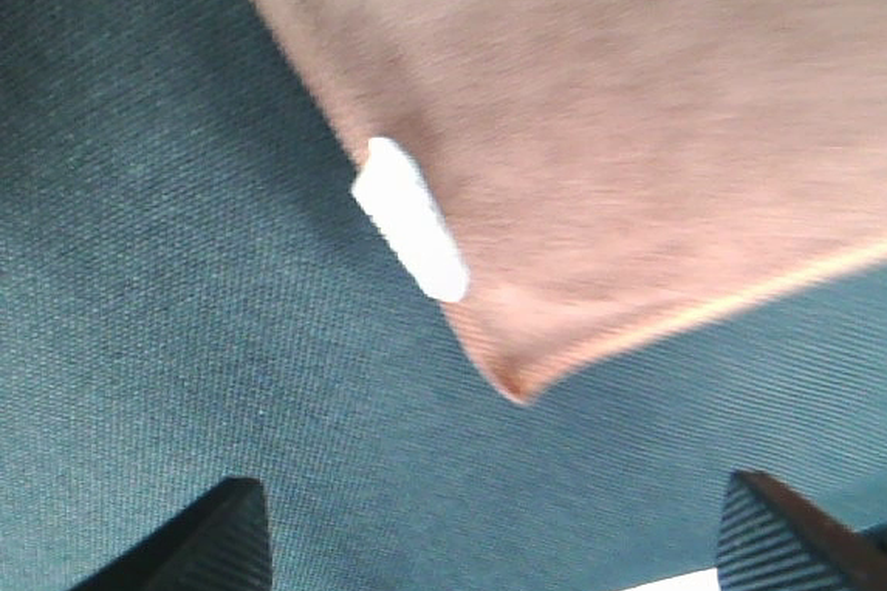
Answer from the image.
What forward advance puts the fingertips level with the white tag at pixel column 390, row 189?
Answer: Approximately 8.0 cm.
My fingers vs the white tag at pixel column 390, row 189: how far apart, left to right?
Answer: My estimate is 2.3 cm left.
